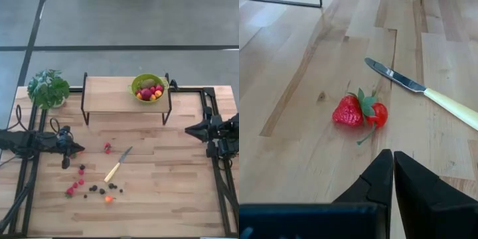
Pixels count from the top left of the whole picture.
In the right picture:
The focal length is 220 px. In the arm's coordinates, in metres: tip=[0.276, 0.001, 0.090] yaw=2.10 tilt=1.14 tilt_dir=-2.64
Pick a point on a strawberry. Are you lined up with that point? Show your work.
Strawberry: pixel (348, 112)
Spot straight below the gripper: (378, 223)
Error right in the image ≈ -0.032 m
Error up in the image ≈ 0.100 m
Image right, in the arm's axes = (cos(yaw), sin(yaw)) = (cos(2.10), sin(2.10)) = (-0.505, 0.863)
Image up, in the arm's axes = (-sin(yaw), cos(yaw)) = (-0.863, -0.505)
Move = error right · image right + error up · image up = -0.032 · (-0.505, 0.863) + 0.100 · (-0.863, -0.505) = (-0.070, -0.078) m
Goal = tip + move = (0.276, 0.001) + (-0.070, -0.078) = (0.206, -0.077) m
Length of the move = √((-0.070)² + (-0.078)²) = 0.105 m
Lined up (within 0.02 m)? 0.105 ≥ 0.02, so no
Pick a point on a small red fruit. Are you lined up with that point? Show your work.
Small red fruit: pixel (378, 115)
Spot straight below the gripper: (378, 223)
Error right in the image ≈ -0.001 m
Error up in the image ≈ 0.100 m
Image right, in the arm's axes = (cos(yaw), sin(yaw)) = (cos(2.10), sin(2.10)) = (-0.505, 0.863)
Image up, in the arm's axes = (-sin(yaw), cos(yaw)) = (-0.863, -0.505)
Move = error right · image right + error up · image up = -0.001 · (-0.505, 0.863) + 0.100 · (-0.863, -0.505) = (-0.086, -0.051) m
Goal = tip + move = (0.276, 0.001) + (-0.086, -0.051) = (0.190, -0.050) m
Length of the move = √((-0.086)² + (-0.051)²) = 0.100 m
Lined up (within 0.02 m)? 0.100 ≥ 0.02, so no
